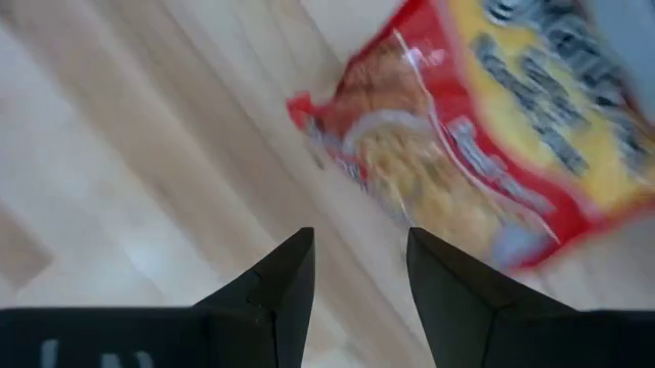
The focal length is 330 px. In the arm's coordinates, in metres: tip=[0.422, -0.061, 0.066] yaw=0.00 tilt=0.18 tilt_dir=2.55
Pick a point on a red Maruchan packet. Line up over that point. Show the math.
Red Maruchan packet: at (478, 123)
Spot straight below the gripper: (370, 201)
Error right in the picture ≈ 0.042 m
Error up in the picture ≈ 0.037 m
Picture right, in the arm's axes = (cos(yaw), sin(yaw)) = (cos(0.00), sin(0.00)) = (1.000, 0.000)
Picture up, in the arm's axes = (-sin(yaw), cos(yaw)) = (0.000, 1.000)
Move = error right · picture right + error up · picture up = 0.042 · (1.000, 0.000) + 0.037 · (0.000, 1.000) = (0.042, 0.037) m
Goal = tip + move = (0.422, -0.061) + (0.042, 0.037) = (0.464, -0.024) m
Distance to move = √(0.042² + 0.037²) = 0.056 m
Lined up before moving (within 0.02 m)? 0.056 ≥ 0.02, so no
